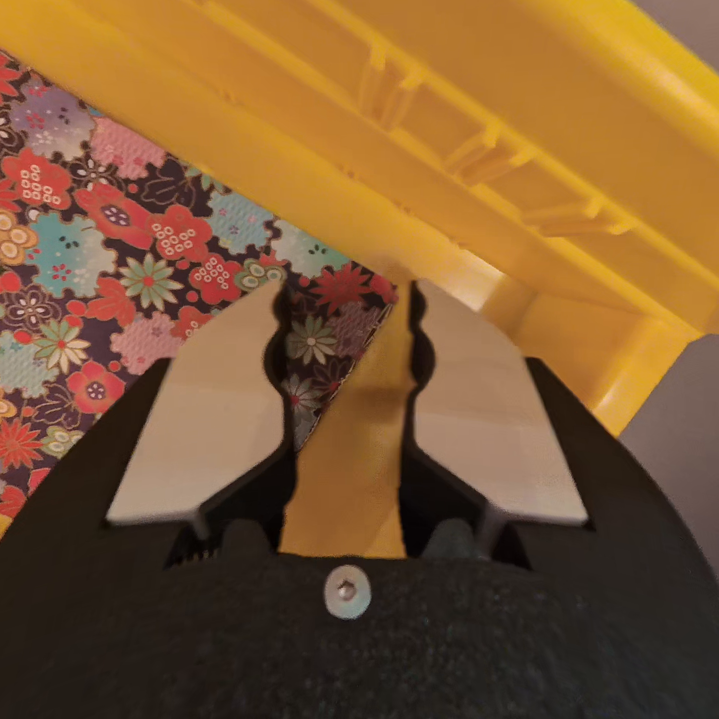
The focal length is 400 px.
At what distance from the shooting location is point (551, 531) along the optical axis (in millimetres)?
63

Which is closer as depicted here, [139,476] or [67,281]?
[139,476]

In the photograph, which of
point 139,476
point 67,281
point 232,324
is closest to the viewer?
point 139,476

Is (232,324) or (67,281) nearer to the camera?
(232,324)

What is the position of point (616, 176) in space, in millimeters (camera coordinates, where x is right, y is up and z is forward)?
(40, 29, 61)

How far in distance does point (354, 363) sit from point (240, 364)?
6.5 cm

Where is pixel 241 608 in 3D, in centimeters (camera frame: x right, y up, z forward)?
(-1.4, -2.9, 5.1)

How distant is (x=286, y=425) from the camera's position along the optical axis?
0.077 metres

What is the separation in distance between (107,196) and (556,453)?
0.147 meters

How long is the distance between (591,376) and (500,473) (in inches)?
2.59

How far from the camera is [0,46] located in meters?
0.109

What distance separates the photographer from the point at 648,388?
0.371 ft

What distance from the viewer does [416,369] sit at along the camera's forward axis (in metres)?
0.106

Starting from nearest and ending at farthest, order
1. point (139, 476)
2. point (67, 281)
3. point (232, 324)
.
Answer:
point (139, 476) < point (232, 324) < point (67, 281)

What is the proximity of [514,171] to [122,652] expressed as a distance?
92mm

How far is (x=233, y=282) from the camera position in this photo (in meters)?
0.137

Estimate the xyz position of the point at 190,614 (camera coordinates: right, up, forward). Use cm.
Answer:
(-2.0, -2.9, 5.1)

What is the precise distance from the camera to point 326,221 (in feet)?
0.442

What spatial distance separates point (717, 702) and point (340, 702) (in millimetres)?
41

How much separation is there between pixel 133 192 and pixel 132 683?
0.130m

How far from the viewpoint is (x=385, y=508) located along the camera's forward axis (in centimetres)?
16.6

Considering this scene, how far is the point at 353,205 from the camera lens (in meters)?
0.133
